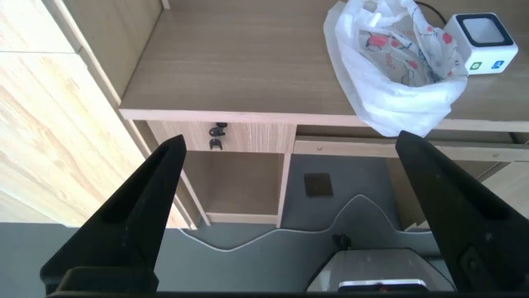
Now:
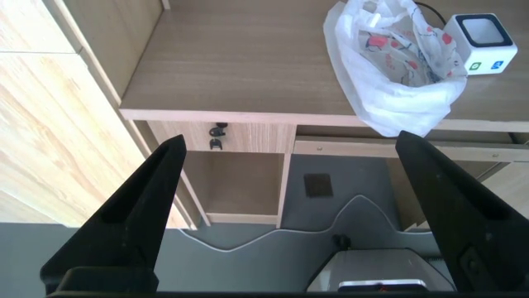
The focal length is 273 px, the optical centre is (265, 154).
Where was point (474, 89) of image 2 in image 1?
[474, 89]
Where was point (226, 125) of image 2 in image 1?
[226, 125]
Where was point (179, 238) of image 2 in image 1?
[179, 238]
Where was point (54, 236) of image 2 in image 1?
[53, 236]
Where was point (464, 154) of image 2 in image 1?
[465, 154]
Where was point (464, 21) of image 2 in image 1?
[465, 21]
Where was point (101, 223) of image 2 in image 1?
on the gripper
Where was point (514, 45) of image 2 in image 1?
[515, 45]
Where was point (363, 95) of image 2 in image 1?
[363, 95]
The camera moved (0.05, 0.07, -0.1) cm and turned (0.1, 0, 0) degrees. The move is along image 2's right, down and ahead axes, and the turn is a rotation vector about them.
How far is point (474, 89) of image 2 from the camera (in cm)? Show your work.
In image 1: (474, 89)
Lens distortion: small
Corrected for the turn = (474, 89) rotated by (-0.1, 0, 0) degrees = (474, 90)
Parallax in y = 90 - 89 = 1 px, too small to triangulate
Depth by eye ≈ 52.4 cm
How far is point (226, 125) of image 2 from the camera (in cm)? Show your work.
In image 1: (226, 125)
Lens distortion: small
Corrected for the turn = (226, 125) rotated by (-0.1, 0, 0) degrees = (226, 125)
Parallax in x = 226 - 226 = 0 px, too small to triangulate
Depth by eye ≈ 50.3 cm
